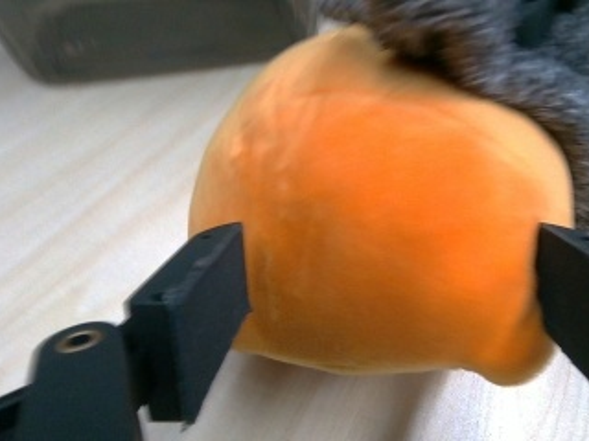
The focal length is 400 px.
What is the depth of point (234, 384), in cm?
15.2
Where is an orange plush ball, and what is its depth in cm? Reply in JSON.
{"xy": [389, 180], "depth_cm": 8.1}
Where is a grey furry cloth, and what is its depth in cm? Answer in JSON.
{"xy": [455, 33], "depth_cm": 8.8}
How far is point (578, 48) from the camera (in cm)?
11.3
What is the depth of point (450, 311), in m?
0.08
